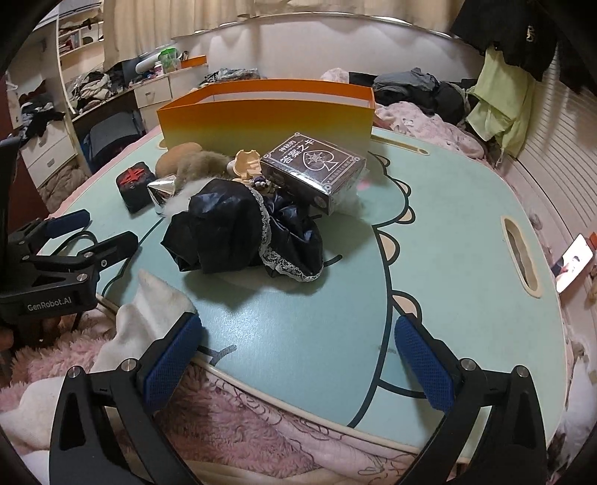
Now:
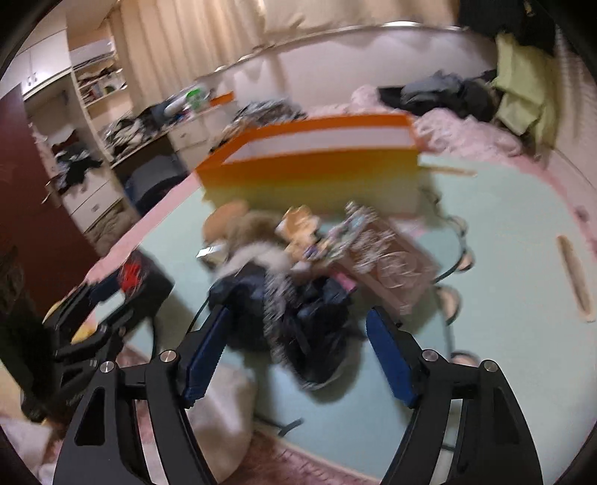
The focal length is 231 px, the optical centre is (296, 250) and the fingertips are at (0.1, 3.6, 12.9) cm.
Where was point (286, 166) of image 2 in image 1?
[244, 111]
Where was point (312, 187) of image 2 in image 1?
[266, 134]
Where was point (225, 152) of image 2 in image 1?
[187, 99]
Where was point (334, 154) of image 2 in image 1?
[293, 103]
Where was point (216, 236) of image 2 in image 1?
[166, 173]
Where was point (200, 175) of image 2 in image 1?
[159, 118]
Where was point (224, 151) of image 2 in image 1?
[187, 99]
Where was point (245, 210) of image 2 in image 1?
[198, 150]
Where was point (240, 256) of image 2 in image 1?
[189, 189]
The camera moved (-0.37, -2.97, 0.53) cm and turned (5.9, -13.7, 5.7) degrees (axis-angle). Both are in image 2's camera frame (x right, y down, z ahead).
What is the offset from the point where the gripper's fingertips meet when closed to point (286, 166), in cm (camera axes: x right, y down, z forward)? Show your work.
In image 1: (244, 111)
Lens distortion: too large to triangulate
Depth: about 19.4 cm
Right of the camera: about -0.9 cm
Down from the camera: about -7.4 cm
From the fingertips = (right, down, depth) - fingertips = (-0.9, -7.4, 19.4) - (0.1, 3.6, 12.9) = (-1.0, -11.0, 6.5) cm
Would the fingertips close on that exact spot? no
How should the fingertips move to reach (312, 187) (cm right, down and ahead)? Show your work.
In image 1: (266, 134)
Lens distortion: too large to triangulate
Depth: about 20.3 cm
Right of the camera: about 1.4 cm
Down from the camera: about -5.7 cm
From the fingertips = (right, down, depth) - fingertips = (1.4, -5.7, 20.3) - (0.1, 3.6, 12.9) = (1.3, -9.3, 7.4) cm
Would the fingertips close on that exact spot? no
